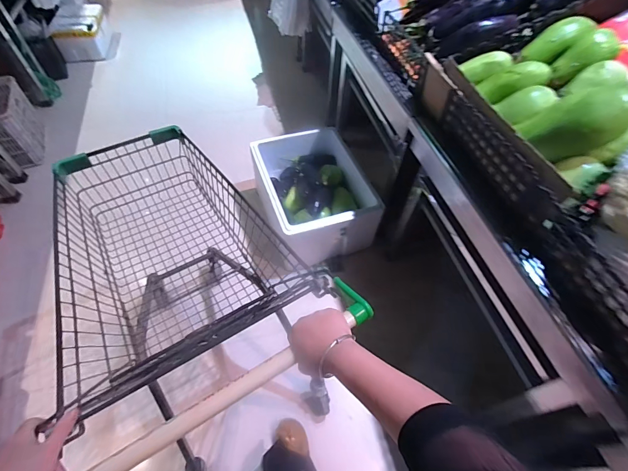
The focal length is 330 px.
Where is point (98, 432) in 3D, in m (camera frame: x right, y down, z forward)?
(-0.740, 0.677, 1.147)

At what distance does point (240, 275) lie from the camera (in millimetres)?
1076

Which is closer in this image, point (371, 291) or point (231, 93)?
point (371, 291)

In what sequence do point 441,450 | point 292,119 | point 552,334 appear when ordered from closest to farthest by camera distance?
1. point 441,450
2. point 552,334
3. point 292,119

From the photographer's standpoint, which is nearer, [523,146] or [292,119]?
[523,146]

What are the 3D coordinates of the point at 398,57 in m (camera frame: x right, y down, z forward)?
(0.297, -0.627, 1.173)

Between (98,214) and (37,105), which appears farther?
(37,105)

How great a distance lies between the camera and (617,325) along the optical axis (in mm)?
610

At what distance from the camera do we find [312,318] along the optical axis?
1.560ft

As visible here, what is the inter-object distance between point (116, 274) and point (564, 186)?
1162 mm

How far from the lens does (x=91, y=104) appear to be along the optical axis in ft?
7.71

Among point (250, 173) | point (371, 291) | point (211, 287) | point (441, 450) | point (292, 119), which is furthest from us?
point (292, 119)

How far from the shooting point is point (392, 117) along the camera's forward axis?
1247 mm

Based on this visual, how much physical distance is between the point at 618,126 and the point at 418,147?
515 millimetres

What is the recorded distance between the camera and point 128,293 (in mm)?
991

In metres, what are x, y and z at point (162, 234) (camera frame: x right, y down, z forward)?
(-0.502, -0.003, 1.104)

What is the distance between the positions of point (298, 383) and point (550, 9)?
1447mm

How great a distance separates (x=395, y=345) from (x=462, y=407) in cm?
34.9

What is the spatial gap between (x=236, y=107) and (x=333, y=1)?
3.522 feet

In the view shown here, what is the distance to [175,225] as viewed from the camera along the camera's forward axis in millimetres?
1126

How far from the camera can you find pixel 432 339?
142.6cm

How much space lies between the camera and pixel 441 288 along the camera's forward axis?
1.39 m

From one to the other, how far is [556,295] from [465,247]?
296 millimetres
